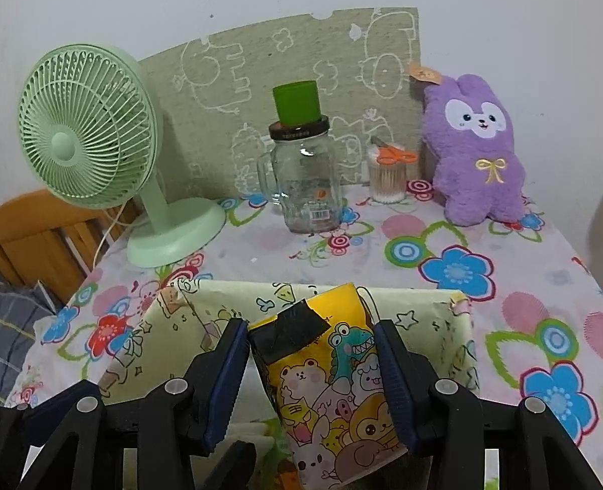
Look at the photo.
> what is distance of the surface at (432, 62) to the camera
[centimeters]
36.8 centimetres.
> Who's farther from the camera here, the yellow cartoon pouch at (333, 387) or the surface at (185, 319)?
The surface at (185, 319).
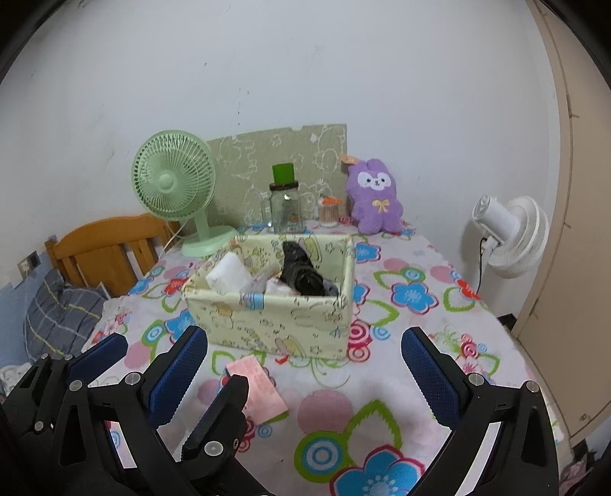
> what is distance of the pink packet at (256, 389) to the camera
[centimeters]
22.4 centimetres.
> Who's farther from the camera here, the surface at (487, 171) or the pale yellow fabric box at (267, 321)?
The surface at (487, 171).
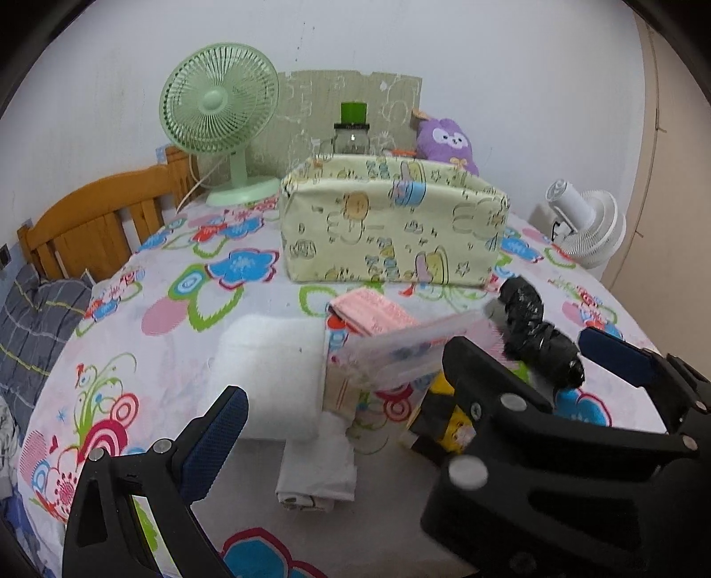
> what is distance of the folded white cloth at (317, 471) to the camera
[centimeters]
10.8 centimetres.
> Who's farther from the camera here, the surface at (590, 333) or the surface at (539, 239)?
The surface at (539, 239).
